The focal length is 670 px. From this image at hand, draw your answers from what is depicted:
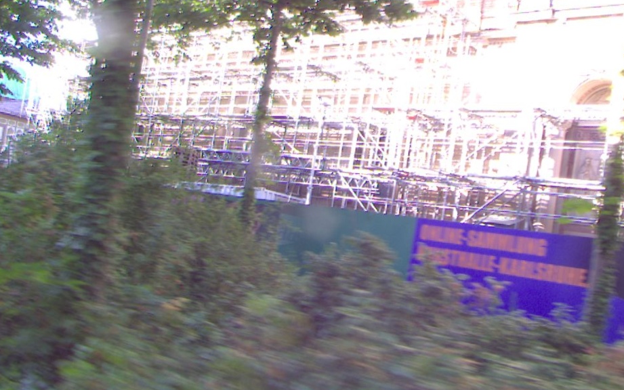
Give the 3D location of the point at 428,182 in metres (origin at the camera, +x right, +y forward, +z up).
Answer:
(4.10, 23.17, 0.43)

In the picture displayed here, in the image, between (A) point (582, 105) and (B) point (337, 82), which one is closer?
(A) point (582, 105)

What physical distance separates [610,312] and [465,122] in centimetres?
1559

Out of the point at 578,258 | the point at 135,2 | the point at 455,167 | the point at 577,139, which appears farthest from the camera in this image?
the point at 455,167

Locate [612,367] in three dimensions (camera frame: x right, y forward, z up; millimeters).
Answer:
(2564, 5386, -1422)

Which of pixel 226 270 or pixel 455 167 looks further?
pixel 455 167

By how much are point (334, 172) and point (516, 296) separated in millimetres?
16827

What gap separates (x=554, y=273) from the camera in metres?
8.79

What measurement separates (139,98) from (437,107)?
58.0ft

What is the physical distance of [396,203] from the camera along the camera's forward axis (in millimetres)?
22950

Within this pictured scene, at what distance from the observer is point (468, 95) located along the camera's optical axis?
24.7m

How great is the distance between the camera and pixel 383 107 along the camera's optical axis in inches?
888

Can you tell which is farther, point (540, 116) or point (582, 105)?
point (582, 105)

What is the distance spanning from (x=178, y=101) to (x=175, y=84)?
49.9 inches

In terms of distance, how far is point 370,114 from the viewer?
74.8ft

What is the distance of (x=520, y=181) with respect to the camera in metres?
18.4

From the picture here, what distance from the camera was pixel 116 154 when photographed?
4.05 meters

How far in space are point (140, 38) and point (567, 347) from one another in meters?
4.82

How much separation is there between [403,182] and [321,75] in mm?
8189

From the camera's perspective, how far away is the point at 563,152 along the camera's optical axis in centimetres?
2071

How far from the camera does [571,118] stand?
18.9 metres

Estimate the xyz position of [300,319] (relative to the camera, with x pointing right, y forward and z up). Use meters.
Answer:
(-0.08, 5.39, -0.97)

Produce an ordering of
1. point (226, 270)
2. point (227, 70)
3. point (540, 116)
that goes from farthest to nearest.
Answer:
point (227, 70) → point (540, 116) → point (226, 270)
